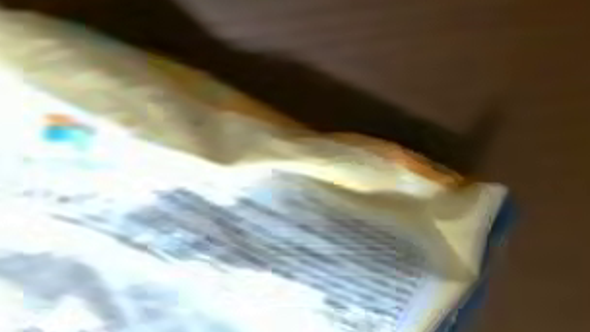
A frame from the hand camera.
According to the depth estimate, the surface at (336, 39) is 187mm from the camera.
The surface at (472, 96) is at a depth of 200mm.
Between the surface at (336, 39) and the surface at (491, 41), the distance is 48mm.
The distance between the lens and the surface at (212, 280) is 176mm.
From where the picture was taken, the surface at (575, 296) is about 240mm away.
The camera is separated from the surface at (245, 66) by 188mm.
